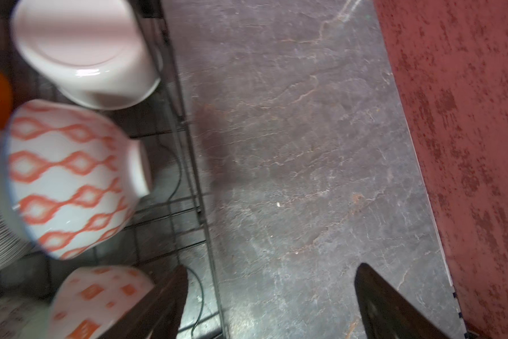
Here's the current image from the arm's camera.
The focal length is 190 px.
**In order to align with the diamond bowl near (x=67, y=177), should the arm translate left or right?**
left

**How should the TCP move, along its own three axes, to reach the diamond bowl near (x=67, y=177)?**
127 mm to the left, then 29 mm up, then 40 mm forward

